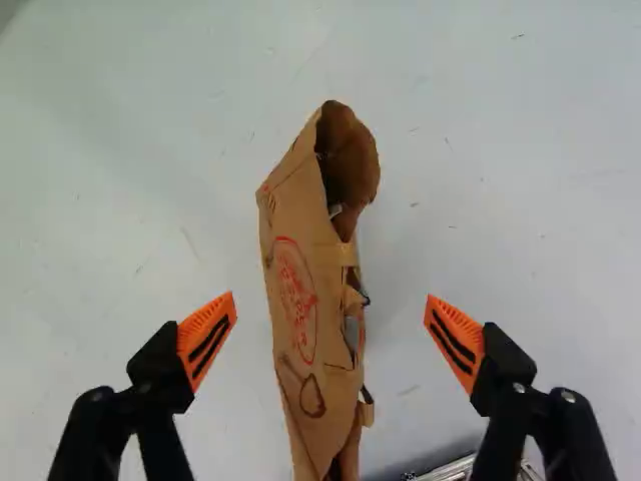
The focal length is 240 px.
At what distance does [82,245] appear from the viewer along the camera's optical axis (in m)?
0.505

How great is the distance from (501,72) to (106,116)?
2.749 feet

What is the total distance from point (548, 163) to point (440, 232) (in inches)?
10.91

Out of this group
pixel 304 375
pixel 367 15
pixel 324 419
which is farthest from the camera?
pixel 367 15

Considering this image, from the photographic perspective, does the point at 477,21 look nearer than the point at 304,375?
No

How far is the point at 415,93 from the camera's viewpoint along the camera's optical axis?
1.615 feet

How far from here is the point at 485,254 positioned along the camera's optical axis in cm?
51.3

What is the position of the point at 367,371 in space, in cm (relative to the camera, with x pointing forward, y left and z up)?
(52.6, -8.3, -26.7)

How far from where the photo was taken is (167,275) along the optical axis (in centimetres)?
50.9

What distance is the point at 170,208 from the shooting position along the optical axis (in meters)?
0.502

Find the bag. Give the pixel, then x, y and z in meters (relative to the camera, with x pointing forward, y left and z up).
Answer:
(299, 292), at (0.291, 0.036, -0.051)

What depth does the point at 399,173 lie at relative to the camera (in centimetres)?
50.1

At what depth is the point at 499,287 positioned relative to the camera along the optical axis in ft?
1.698

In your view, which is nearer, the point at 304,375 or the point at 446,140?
the point at 304,375

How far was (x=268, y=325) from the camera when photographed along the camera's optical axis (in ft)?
1.692

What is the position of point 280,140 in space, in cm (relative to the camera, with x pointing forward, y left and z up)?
(49.6, 10.1, 22.8)

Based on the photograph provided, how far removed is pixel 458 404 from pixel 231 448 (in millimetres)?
522

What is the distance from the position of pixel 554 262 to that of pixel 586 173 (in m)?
0.204
